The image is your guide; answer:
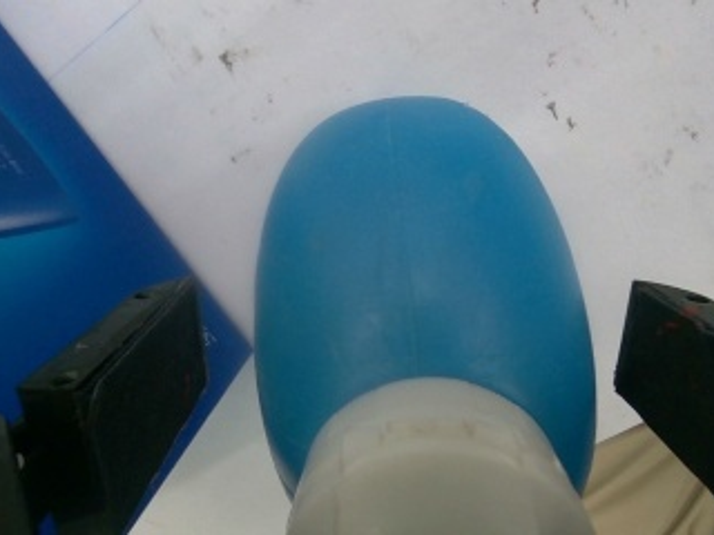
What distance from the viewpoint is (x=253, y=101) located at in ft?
0.710

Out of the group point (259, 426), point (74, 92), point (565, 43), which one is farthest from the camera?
point (259, 426)

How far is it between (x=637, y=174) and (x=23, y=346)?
243 mm

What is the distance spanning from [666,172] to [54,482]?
24.3 centimetres

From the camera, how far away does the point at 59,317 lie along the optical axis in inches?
6.22

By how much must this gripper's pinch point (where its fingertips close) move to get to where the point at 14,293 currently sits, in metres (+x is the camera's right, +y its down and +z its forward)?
(-0.116, 0.000, 0.035)

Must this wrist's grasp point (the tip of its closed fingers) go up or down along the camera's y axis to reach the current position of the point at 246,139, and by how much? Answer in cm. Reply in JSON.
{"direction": "up", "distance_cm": 6.6}

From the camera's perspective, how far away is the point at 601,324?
0.236 metres

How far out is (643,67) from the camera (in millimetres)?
201

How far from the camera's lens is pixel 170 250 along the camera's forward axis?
0.769 feet

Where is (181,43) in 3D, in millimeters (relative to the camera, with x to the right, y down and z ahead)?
(-76, -98, 211)

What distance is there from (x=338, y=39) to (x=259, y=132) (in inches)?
2.08

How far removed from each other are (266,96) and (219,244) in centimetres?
7.3

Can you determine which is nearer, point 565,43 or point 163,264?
point 565,43

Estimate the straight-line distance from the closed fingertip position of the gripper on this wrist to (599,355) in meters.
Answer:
0.172

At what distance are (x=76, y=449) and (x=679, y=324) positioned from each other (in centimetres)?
9.7

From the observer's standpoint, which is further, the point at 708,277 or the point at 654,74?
the point at 708,277

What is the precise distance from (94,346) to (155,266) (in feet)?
0.497

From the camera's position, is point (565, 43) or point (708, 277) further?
point (708, 277)

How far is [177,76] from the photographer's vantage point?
21.5 centimetres

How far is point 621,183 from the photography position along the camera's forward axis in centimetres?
21.5

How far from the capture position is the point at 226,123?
22.0cm

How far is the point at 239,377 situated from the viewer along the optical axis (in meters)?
0.256

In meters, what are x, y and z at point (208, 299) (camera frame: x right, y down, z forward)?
(-0.073, 0.016, 0.240)

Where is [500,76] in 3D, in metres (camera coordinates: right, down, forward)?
(0.061, -0.081, 0.205)

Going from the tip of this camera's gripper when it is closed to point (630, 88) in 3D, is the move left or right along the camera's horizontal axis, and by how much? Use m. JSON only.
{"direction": "right", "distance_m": 0.105}

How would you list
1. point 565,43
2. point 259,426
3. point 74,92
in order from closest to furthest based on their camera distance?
point 565,43 < point 74,92 < point 259,426
